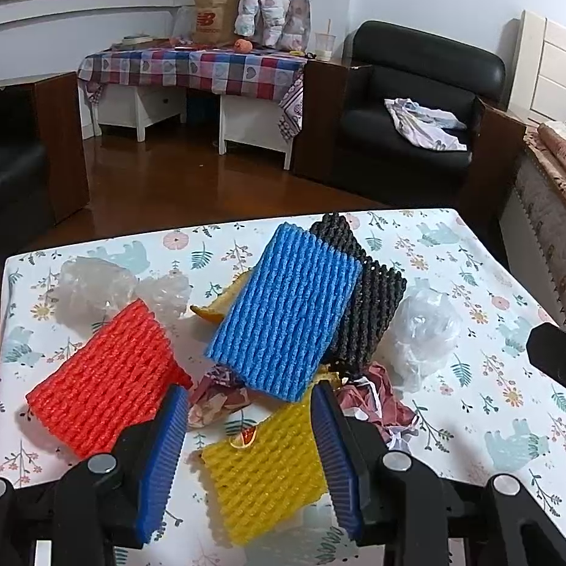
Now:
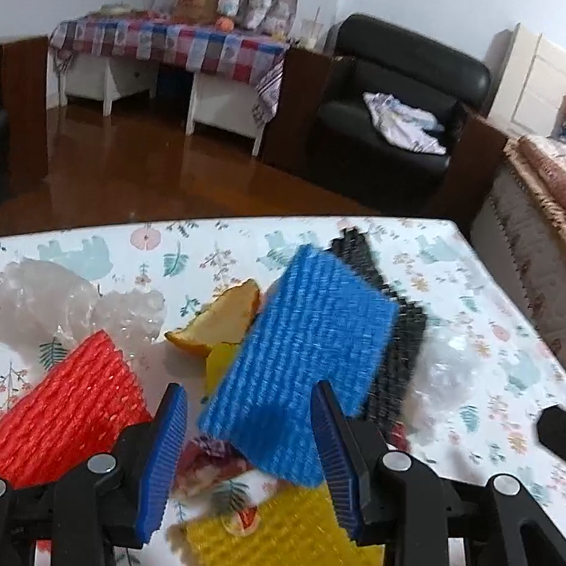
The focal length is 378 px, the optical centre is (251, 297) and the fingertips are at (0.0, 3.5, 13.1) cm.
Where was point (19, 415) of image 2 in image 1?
[64, 373]
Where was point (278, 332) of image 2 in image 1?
[260, 286]
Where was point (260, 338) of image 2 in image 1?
[247, 292]
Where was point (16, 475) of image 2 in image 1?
[60, 418]
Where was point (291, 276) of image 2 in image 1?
[270, 246]
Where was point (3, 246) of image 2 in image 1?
[59, 253]
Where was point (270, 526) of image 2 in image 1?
[264, 439]
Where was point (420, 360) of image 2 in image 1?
[399, 316]
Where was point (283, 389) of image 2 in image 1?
[265, 326]
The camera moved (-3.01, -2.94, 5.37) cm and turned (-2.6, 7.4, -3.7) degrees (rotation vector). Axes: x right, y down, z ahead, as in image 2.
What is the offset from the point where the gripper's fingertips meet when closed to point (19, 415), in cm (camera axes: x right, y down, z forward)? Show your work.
Match in image 1: (64, 373)
Lens distortion: too large to triangulate
Depth by eye ≈ 13.1 cm
Right of the camera ≈ -9.7 cm
Down from the camera ≈ 4.9 cm
From the fingertips = (right, down, depth) − fingertips = (-9.7, 4.9, 13.1) − (0.0, 3.5, 13.1) = (-9.7, 1.4, 0.0) cm
Is that point where the fingertips would close? no
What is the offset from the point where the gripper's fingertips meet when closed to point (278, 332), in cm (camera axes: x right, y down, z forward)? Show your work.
Match in image 1: (260, 286)
Lens distortion: small
Without the rotation = (260, 286) rotated by (2.6, -7.4, 3.7) degrees = (212, 268)
Disparity in x = 212 − 278 = -66 px
Pixels from centre = 212 − 251 = -39 px
Depth = (focal length × move right − pixels from centre × move ahead) / disparity = (378 × (-3.01) − (-39) × 5.37) / (-66) = (-1137.78 − (-209.43)) / (-66) = -928.35 / (-66) = 14.1 cm
Right of the camera = (x − centre x) × depth / focal length = (278 − 251) × 14.1 / 378 = 1.0 cm
Down from the camera = (y − centre y) × depth / focal length = (332 − 297) × 14.1 / 378 = 1.3 cm
From the fingertips = (right, down, depth) − fingertips = (1.0, 1.3, 14.1) − (0.0, 3.5, 13.1) = (1.0, -2.2, 1.0) cm
Is that point where the fingertips would close? no
